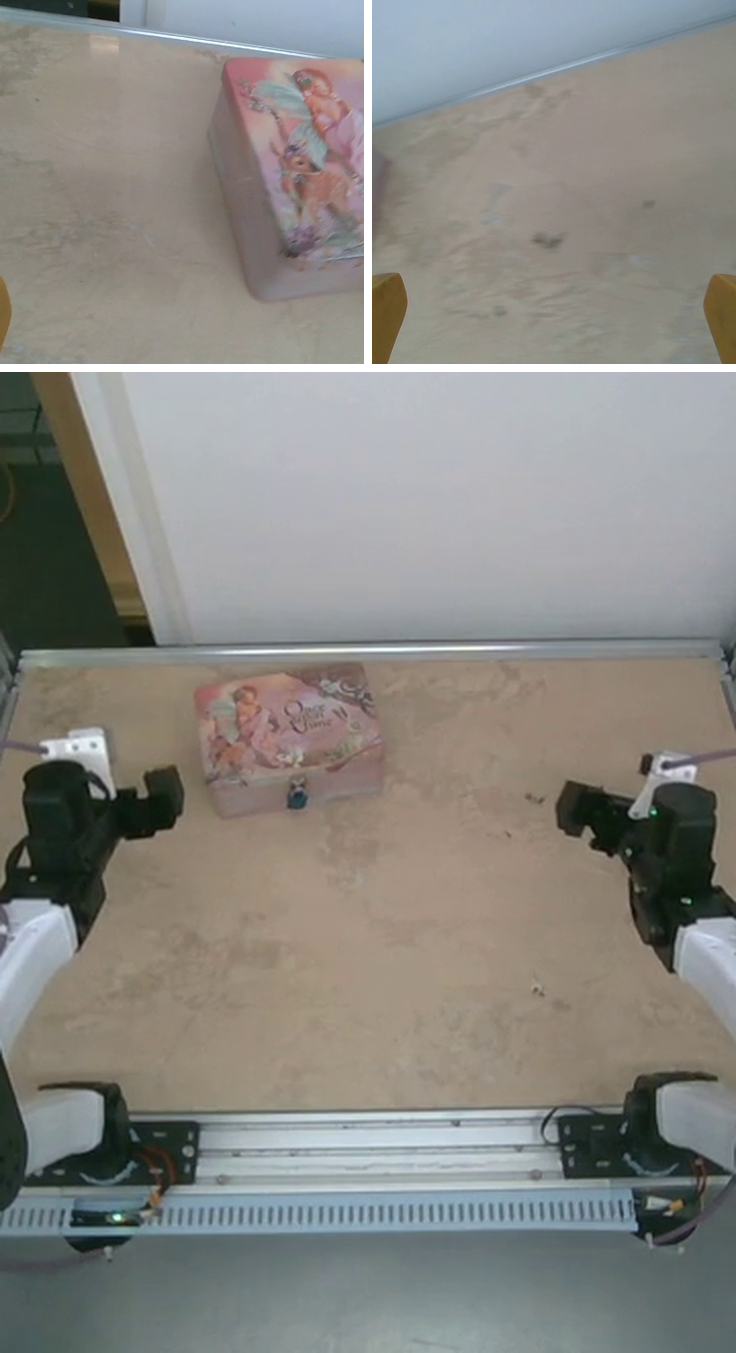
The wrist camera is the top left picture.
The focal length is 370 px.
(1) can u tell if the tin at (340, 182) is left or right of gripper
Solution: right
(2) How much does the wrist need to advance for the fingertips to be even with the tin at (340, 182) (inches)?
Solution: 5.5
